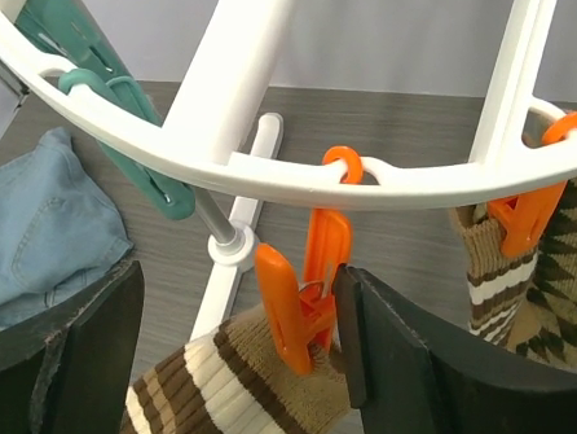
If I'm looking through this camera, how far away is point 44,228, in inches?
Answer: I'd estimate 23.2 in.
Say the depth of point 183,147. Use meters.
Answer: The camera is 0.135 m from point 183,147.
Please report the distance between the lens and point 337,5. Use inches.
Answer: Estimated at 22.2 in.
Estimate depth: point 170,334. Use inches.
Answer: About 22.3 in.
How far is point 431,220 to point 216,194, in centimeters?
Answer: roughly 26.3 cm
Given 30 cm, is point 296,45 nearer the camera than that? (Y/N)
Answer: N
